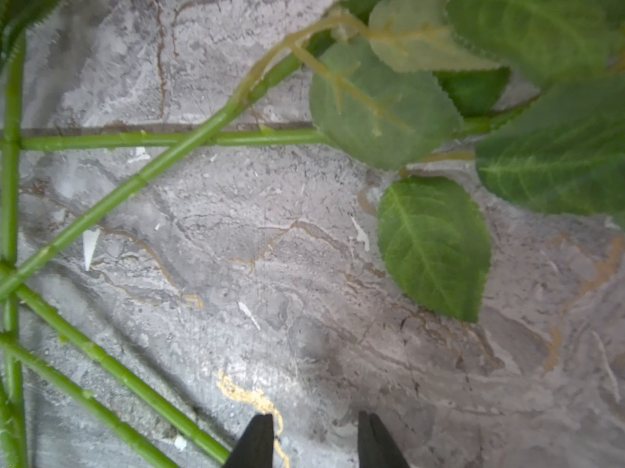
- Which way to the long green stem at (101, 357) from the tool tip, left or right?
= left
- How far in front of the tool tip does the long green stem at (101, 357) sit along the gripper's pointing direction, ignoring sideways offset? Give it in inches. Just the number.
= 1.4
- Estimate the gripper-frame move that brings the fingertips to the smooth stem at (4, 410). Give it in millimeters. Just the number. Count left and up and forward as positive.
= 148, -33, 31
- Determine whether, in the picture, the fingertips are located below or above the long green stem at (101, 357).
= Below
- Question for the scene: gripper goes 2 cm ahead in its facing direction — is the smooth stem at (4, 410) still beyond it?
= Yes
